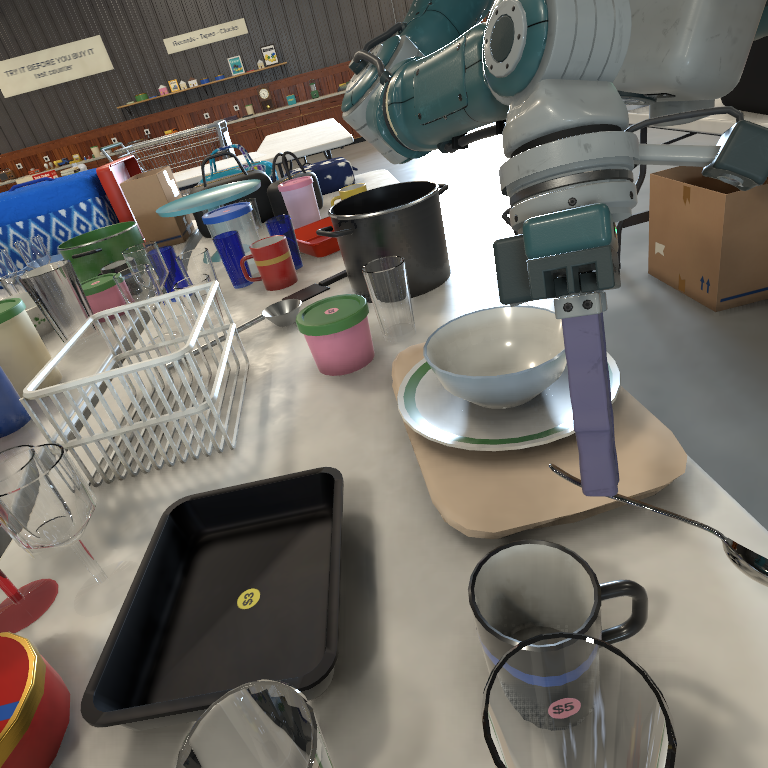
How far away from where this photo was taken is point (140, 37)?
29.609 feet

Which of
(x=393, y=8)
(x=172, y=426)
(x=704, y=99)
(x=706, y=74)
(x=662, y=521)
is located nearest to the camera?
(x=706, y=74)

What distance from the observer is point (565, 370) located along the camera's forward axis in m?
0.628

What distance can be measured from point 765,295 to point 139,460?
235.5 cm

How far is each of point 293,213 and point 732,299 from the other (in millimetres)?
1717

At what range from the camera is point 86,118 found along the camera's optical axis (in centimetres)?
946.7

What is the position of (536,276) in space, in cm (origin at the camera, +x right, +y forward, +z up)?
(7.4, 26.4, 5.2)

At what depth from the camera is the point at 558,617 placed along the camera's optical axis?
393 mm

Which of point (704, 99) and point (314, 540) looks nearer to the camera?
point (704, 99)

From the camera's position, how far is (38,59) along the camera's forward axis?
895.2 centimetres

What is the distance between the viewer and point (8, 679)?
413 millimetres

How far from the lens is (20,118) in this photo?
9333 millimetres

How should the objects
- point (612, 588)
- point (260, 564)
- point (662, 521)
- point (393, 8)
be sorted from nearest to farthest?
point (612, 588) < point (662, 521) < point (260, 564) < point (393, 8)

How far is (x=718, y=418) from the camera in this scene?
162.8 cm

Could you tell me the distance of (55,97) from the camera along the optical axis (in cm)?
925.9

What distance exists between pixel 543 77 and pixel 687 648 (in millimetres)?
372

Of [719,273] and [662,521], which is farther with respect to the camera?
[719,273]

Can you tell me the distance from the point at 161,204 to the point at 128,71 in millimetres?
9423

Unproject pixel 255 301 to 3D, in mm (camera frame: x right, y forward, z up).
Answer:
(-288, 1212, 185)

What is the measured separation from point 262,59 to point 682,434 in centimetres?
1017.1

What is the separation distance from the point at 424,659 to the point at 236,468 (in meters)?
0.359

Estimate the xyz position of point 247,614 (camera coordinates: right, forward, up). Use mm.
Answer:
(-121, 478, -204)

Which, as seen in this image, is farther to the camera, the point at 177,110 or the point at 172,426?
the point at 177,110
